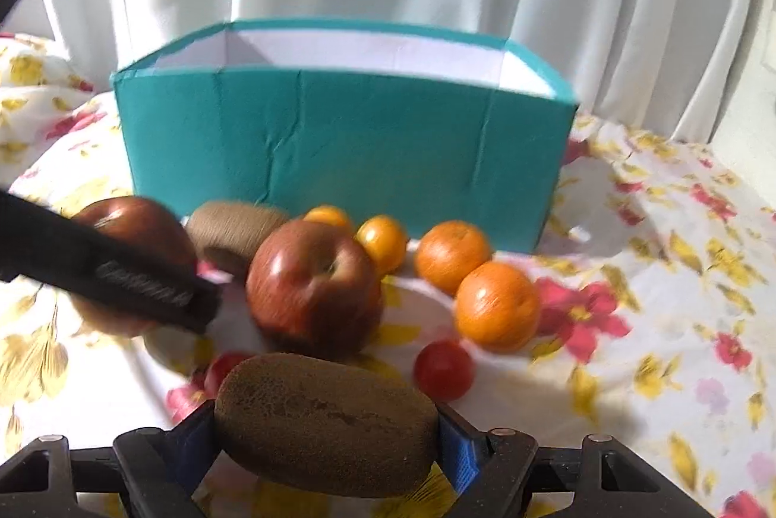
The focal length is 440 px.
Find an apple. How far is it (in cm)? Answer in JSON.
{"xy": [312, 285], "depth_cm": 18.8}
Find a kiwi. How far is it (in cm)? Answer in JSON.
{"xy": [309, 424], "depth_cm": 11.3}
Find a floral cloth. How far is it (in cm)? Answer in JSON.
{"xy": [662, 269], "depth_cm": 27.4}
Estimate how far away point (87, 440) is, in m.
0.180
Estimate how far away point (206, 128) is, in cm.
24.9
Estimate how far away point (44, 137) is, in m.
0.451
